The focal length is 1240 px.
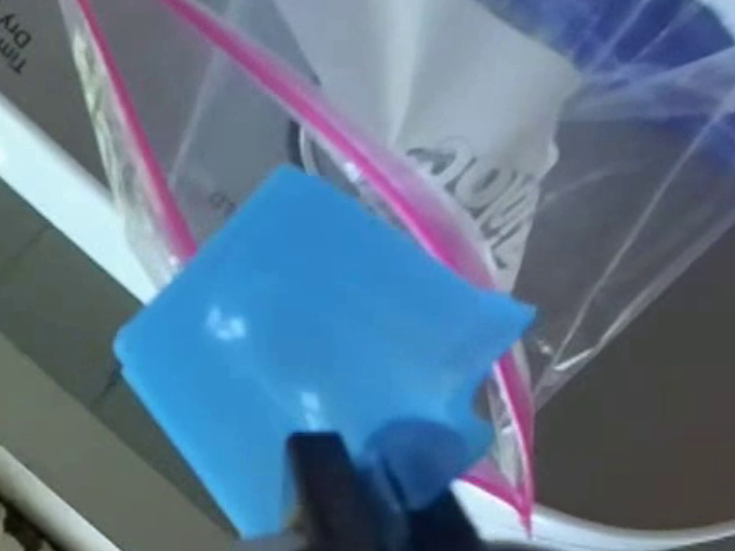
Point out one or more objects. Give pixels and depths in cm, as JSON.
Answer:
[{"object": "spoon", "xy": [304, 328], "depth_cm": 17.6}]

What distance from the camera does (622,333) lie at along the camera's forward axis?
429 mm

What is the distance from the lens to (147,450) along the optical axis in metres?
0.624

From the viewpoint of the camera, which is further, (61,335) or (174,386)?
(61,335)

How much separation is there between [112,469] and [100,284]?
0.117 metres

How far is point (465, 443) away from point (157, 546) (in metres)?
0.454

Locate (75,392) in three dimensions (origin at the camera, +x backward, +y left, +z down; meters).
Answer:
(-0.622, 0.149, 0.060)

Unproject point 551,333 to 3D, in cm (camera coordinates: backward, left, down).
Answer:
(-42.3, -5.8, 2.0)

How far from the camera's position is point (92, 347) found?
640 mm

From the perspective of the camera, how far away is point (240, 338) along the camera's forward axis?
0.176 m

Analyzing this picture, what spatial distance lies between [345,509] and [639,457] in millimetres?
301

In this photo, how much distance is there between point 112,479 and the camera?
1.946ft

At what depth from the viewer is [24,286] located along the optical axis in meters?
0.634

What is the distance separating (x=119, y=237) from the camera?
41.1 cm

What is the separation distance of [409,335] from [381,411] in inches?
0.48

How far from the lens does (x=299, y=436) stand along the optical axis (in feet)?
0.544
